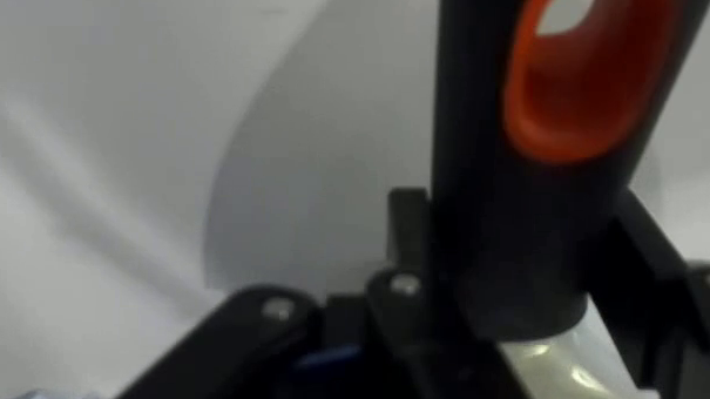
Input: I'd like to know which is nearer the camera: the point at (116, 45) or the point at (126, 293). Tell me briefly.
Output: The point at (116, 45).
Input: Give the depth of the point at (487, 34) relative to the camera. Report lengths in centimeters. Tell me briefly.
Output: I'd say 12.0 centimetres.
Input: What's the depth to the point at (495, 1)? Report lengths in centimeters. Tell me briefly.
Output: Estimated at 11.6 centimetres.
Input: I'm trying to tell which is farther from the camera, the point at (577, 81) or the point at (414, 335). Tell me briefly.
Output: Farther: the point at (577, 81)
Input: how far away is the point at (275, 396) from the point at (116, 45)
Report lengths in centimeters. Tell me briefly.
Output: Best guess: 13.4 centimetres.
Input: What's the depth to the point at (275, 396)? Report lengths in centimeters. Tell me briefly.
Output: Around 11.3 centimetres.
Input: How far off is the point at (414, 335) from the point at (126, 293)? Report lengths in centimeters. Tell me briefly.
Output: The distance is about 19.9 centimetres.
